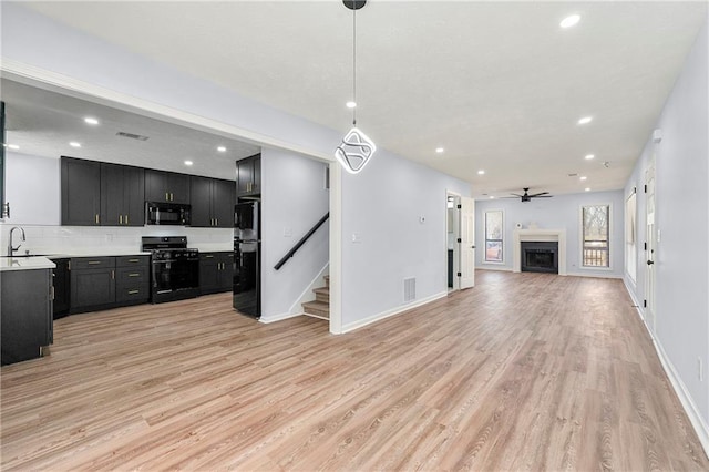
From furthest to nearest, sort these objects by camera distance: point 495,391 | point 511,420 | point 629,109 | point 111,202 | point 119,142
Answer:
point 111,202 > point 119,142 > point 629,109 > point 495,391 > point 511,420

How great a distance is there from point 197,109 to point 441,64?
2128 mm

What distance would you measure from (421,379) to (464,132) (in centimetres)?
313

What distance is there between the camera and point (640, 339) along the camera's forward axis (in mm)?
3785

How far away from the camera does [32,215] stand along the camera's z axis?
5.17 meters

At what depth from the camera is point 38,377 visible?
2789mm

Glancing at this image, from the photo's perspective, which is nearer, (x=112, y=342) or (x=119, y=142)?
(x=112, y=342)

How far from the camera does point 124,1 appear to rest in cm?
185

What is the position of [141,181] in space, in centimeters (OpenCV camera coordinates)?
(-409, -105, 587)

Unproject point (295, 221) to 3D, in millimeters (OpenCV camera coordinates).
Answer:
(-971, -245, 5008)

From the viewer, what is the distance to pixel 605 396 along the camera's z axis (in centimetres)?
248

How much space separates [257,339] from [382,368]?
170cm

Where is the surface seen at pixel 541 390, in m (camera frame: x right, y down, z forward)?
(1.58, 1.31, 2.58)

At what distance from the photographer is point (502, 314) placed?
509 centimetres

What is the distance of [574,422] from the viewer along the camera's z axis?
2.13m

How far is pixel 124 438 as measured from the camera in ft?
6.47

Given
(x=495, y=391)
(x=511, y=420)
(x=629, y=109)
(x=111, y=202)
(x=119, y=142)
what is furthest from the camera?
(x=111, y=202)

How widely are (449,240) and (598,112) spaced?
4.72 m

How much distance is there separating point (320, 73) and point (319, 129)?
4.00ft

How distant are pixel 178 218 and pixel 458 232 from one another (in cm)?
630

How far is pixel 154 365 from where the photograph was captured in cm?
307

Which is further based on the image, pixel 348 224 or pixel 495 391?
pixel 348 224

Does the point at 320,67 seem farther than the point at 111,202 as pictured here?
No
